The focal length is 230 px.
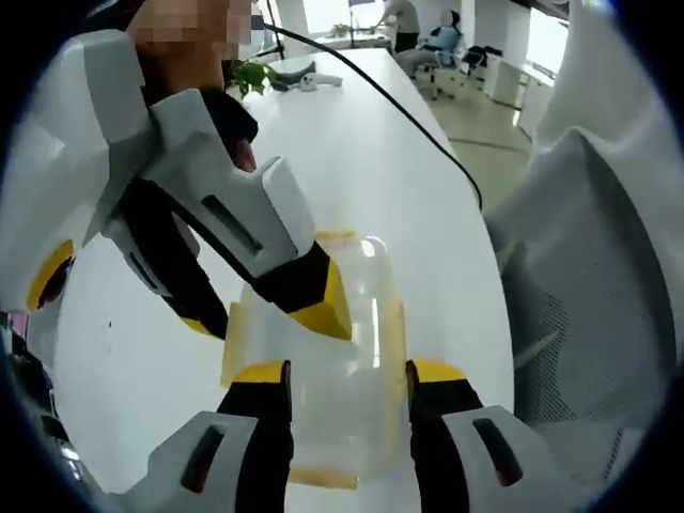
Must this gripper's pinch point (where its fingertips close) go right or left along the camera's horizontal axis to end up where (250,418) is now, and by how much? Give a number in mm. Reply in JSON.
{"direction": "left", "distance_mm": 28}

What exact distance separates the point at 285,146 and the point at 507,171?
5.980ft

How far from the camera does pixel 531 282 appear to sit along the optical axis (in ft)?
0.649

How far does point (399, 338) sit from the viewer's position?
0.635ft

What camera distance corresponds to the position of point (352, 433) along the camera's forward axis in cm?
15.3

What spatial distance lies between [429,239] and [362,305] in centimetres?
10.5

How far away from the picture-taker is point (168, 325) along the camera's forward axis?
21.5 centimetres

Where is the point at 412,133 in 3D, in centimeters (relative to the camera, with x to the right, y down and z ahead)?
(11.9, -23.1, 36.4)

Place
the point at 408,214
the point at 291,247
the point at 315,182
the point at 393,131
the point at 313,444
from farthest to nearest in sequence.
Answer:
the point at 393,131 → the point at 315,182 → the point at 408,214 → the point at 313,444 → the point at 291,247

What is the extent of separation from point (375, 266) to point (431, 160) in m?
0.208

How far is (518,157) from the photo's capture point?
151.7 centimetres

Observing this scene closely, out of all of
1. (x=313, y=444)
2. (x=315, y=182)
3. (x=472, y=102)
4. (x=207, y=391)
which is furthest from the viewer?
(x=472, y=102)

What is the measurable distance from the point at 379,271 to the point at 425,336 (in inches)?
3.11

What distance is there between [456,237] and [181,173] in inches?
10.23

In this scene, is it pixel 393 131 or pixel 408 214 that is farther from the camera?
pixel 393 131

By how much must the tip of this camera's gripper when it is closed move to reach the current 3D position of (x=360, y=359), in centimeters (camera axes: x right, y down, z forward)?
(1.4, 3.9, 6.2)

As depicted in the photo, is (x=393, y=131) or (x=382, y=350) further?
(x=393, y=131)

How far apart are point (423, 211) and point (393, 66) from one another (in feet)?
2.816

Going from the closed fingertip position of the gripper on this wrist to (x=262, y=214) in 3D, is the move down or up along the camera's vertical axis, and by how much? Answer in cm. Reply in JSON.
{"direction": "up", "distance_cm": 6.3}

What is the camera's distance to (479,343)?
0.180 meters

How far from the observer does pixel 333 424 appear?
15.8 centimetres

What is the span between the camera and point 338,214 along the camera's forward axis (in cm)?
27.3

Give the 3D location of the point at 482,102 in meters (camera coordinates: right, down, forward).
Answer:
(1.864, -2.156, 2.168)

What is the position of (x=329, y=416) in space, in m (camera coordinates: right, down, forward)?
(-0.016, 0.137, 0.162)

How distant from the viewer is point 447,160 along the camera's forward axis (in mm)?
315

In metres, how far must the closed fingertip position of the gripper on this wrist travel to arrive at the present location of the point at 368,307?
0.089

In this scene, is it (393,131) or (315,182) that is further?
(393,131)
